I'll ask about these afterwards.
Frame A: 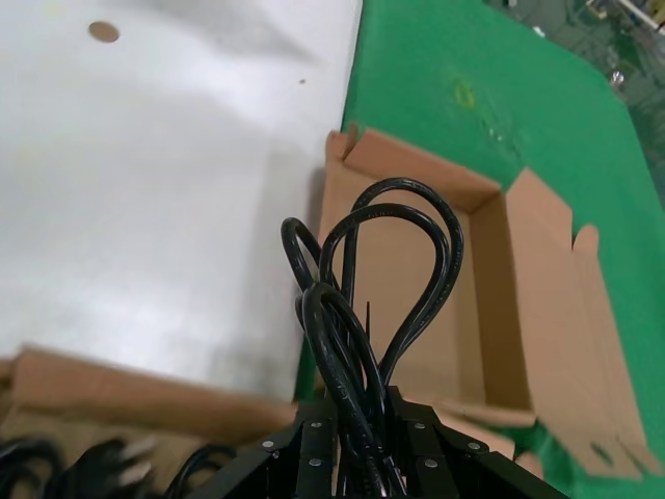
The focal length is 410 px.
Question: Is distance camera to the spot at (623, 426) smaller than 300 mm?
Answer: no

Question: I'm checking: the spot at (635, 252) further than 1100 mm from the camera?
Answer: no

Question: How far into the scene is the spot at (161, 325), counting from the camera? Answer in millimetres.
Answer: It's roughly 303 mm from the lens.

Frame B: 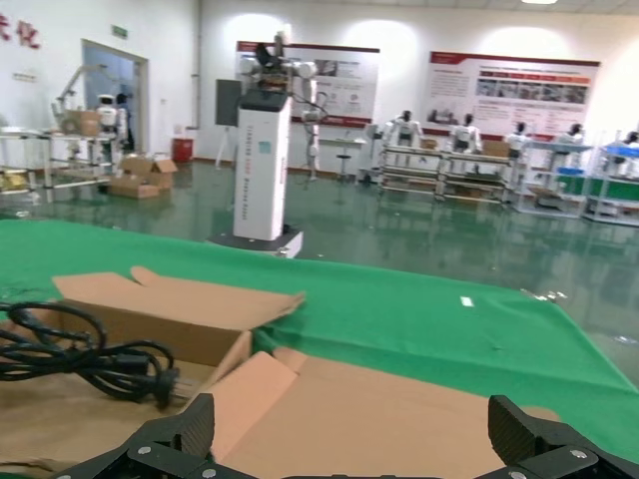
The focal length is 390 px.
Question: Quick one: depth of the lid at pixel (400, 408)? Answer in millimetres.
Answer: Somewhere near 398 mm.

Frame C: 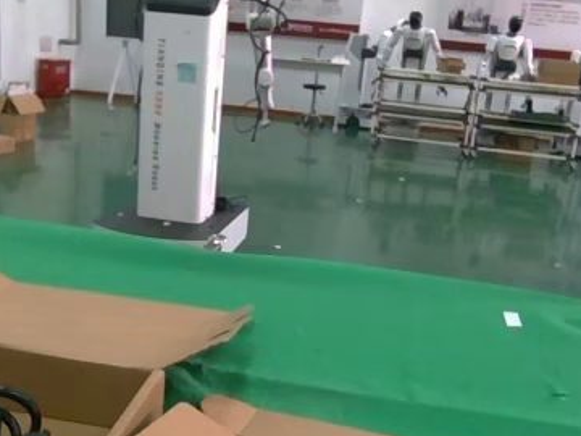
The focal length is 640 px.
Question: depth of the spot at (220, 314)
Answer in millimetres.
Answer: 633 mm.

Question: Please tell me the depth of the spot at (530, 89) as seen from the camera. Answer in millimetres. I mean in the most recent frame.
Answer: Estimated at 5456 mm.

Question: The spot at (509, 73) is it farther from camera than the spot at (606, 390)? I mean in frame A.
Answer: yes

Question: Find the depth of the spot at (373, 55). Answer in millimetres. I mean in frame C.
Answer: I'd say 6051 mm.

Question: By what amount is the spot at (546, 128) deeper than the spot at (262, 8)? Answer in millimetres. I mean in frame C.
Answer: I'd say 2715 mm.

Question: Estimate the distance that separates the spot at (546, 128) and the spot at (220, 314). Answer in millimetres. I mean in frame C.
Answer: approx 5546 mm

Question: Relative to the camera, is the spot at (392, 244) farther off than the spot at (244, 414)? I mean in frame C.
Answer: yes

